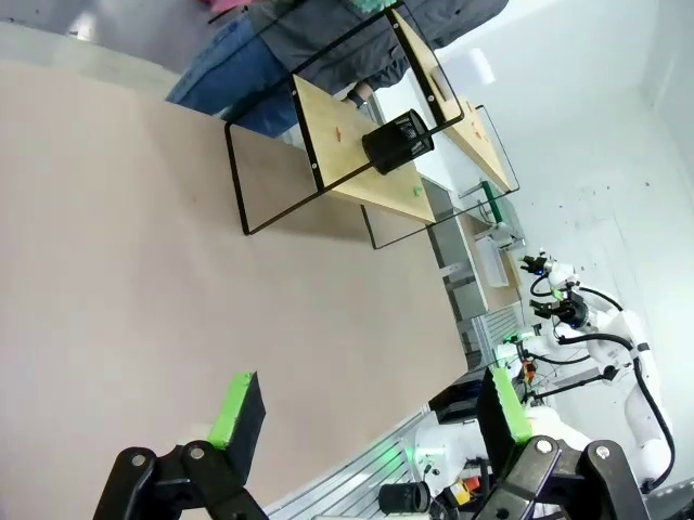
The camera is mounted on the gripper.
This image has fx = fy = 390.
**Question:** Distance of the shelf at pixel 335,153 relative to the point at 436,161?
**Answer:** 1.33 meters

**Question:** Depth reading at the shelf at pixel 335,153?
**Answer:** 0.56 meters

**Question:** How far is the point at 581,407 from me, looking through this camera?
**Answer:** 3.32 meters

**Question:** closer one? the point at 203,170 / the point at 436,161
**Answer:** the point at 203,170

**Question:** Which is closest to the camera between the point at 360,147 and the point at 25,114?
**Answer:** the point at 25,114

